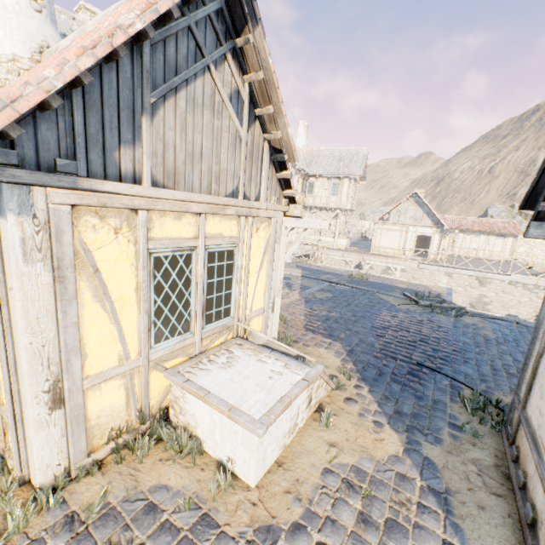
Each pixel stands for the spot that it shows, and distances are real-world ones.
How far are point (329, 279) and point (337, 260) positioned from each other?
462 inches

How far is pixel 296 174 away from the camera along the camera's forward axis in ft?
81.9

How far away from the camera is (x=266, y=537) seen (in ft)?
8.36

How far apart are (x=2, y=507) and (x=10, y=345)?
5.20 ft

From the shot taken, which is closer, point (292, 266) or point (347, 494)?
point (347, 494)

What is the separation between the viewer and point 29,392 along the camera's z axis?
2.49 metres

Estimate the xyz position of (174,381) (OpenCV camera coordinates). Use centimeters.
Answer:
(-126, 140, 352)

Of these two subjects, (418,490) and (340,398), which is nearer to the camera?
(418,490)

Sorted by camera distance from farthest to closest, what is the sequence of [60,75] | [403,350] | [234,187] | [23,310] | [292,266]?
[292,266], [403,350], [234,187], [23,310], [60,75]

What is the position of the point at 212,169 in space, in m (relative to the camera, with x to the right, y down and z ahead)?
(-0.83, -1.44, 3.79)

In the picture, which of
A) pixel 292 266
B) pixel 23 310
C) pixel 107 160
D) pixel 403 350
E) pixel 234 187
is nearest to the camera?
pixel 23 310

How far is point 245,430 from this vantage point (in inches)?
116

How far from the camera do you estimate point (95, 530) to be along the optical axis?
8.15 feet

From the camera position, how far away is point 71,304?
260cm

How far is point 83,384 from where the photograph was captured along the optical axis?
111 inches

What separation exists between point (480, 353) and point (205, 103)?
8.06 meters

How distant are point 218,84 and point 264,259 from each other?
9.21ft

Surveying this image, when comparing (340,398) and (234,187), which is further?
(340,398)

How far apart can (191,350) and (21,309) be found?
7.04 feet

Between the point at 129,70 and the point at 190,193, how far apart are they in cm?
132

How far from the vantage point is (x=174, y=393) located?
3.61 metres

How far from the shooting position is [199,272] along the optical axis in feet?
12.7

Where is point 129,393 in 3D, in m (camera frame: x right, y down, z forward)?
(-1.76, 1.49, 3.34)
